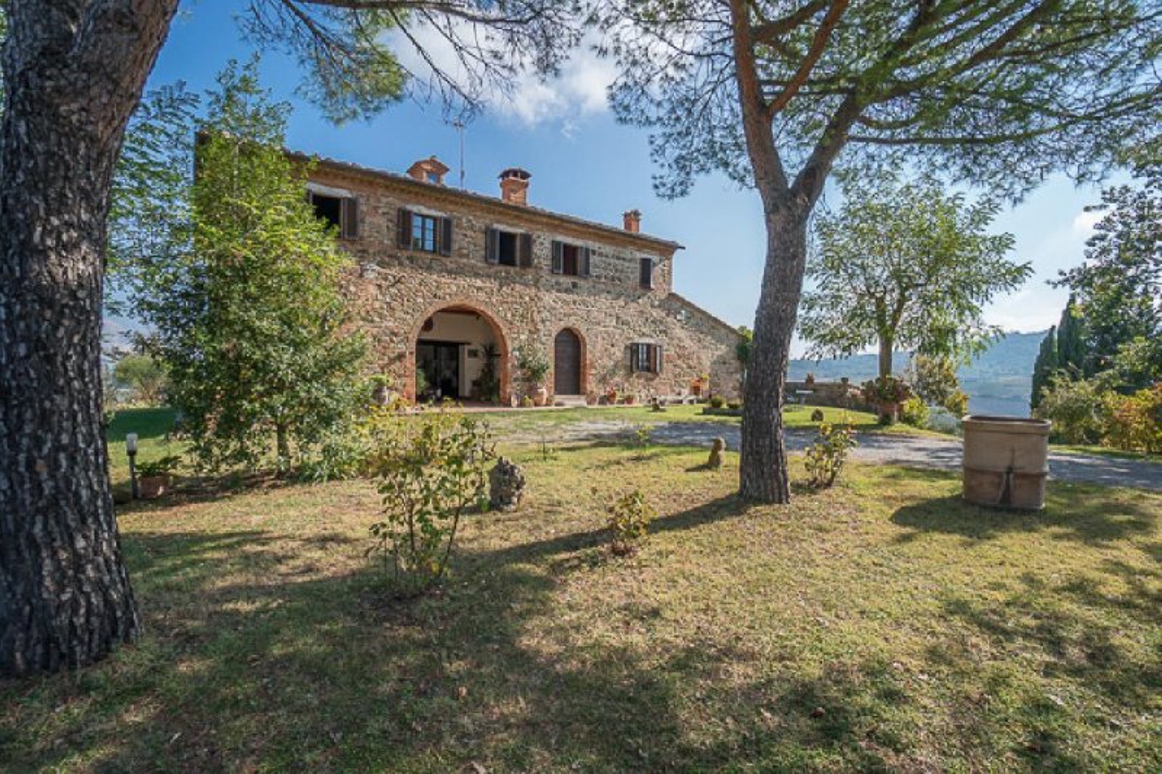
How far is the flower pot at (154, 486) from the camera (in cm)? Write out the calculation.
Endpoints: (138, 485), (170, 485)
Physical size: about 32.7 cm
Size in the image = 170 - 138 = 32 px
Focal length: about 500 px
Distance from the camera = focal length * physical size / size in the image = 500 * 32.7 / 32 = 510.9 cm
